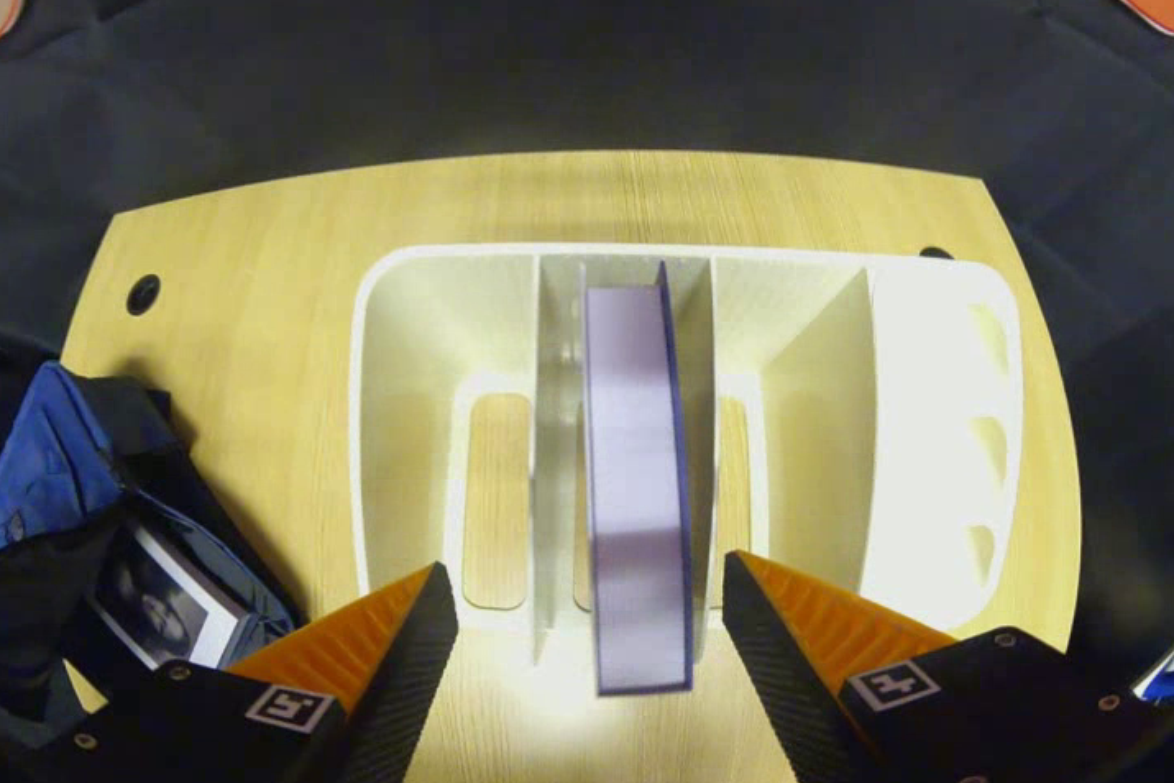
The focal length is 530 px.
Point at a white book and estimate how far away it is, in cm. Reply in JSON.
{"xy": [629, 337], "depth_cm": 16.4}
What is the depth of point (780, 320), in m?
0.296
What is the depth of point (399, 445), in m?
0.293
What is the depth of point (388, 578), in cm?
26.1
